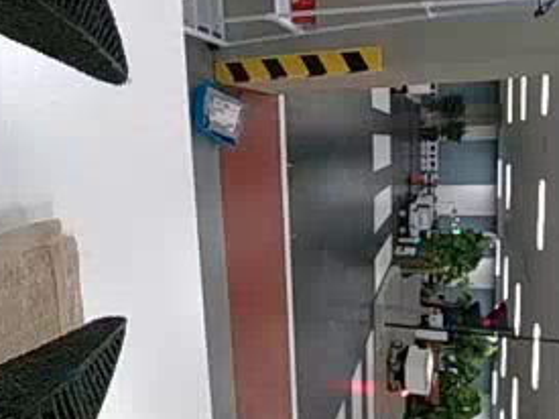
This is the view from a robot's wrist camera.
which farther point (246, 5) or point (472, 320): point (472, 320)
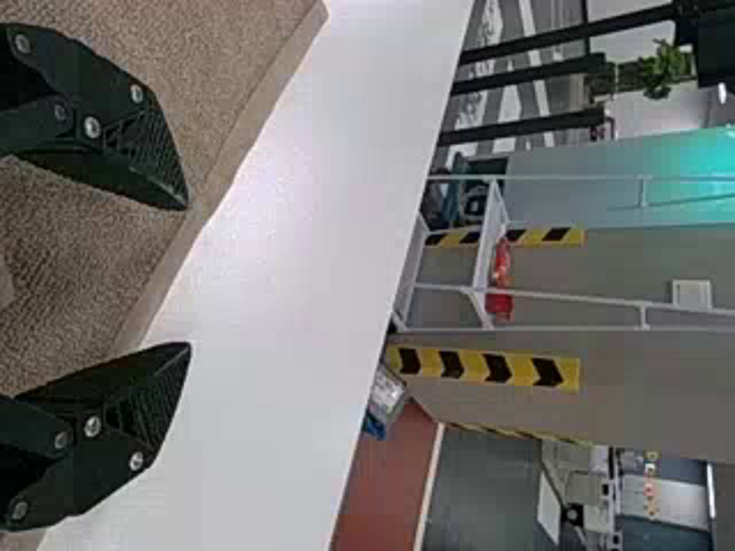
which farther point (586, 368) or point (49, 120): point (586, 368)
